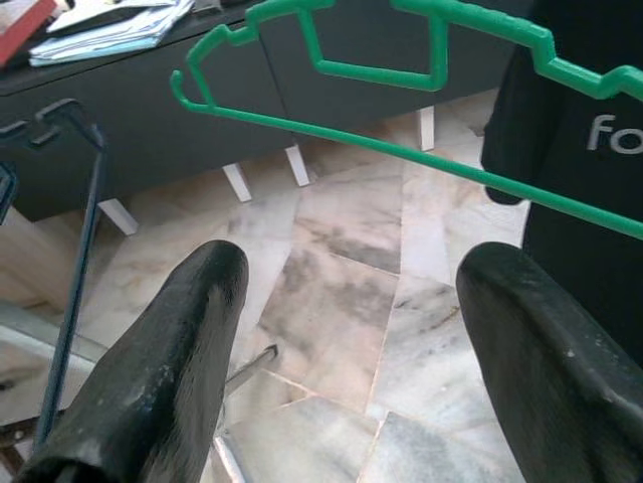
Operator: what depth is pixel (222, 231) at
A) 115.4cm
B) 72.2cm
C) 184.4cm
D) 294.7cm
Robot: A) 115.4cm
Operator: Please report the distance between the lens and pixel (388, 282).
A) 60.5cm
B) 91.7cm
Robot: B) 91.7cm
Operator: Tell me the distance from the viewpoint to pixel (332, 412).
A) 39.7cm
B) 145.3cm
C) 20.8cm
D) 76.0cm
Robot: D) 76.0cm
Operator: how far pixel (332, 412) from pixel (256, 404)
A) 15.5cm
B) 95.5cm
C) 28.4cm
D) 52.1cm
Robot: A) 15.5cm
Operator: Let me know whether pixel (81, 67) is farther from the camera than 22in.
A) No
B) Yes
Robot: B) Yes
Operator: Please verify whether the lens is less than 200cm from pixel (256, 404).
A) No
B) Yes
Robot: B) Yes
